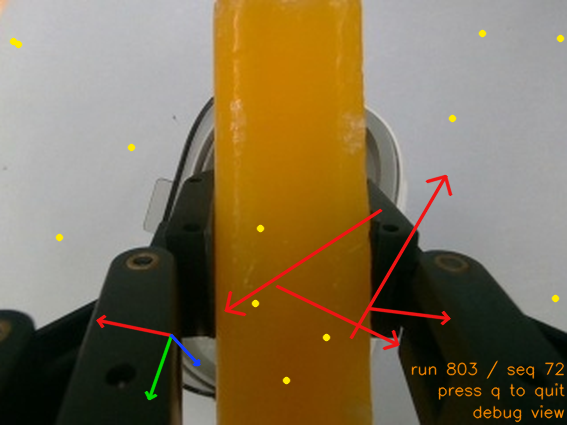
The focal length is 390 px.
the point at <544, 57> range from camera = 210 mm.
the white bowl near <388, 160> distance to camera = 136 mm.
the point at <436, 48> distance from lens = 211 mm.
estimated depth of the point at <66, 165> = 204 mm.
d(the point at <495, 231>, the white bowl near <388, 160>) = 94 mm.
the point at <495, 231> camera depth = 197 mm.
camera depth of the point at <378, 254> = 82 mm.
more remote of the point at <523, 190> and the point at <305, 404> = The point at <523, 190>.
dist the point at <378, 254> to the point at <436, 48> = 172 mm.
